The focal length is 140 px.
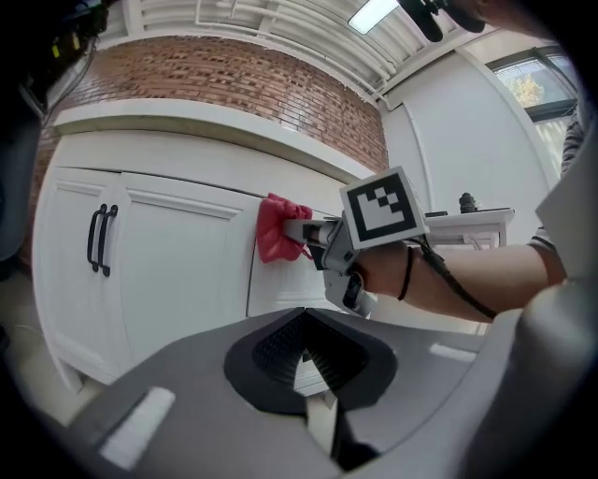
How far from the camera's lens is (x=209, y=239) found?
0.21m

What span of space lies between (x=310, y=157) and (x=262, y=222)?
161 mm

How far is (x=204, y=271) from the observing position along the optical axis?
0.20 meters

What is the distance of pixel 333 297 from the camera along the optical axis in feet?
0.56

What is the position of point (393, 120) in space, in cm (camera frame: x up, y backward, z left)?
(132.3, -112.1, -103.0)

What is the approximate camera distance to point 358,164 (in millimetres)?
302

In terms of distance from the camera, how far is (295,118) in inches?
30.60

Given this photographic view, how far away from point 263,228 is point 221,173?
4.99 inches

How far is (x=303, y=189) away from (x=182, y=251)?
0.816 ft

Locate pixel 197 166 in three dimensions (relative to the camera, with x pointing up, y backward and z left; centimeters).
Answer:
(12.6, -19.8, 18.1)

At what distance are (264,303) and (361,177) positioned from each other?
341 mm

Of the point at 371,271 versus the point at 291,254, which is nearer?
the point at 371,271

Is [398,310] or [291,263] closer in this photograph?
[291,263]

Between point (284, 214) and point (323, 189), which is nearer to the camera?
point (284, 214)

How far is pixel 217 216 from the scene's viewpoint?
21.3 cm

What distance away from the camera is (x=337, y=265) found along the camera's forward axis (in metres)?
0.15

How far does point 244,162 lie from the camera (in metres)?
0.23

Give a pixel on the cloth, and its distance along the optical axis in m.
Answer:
(276, 229), 0.222 m
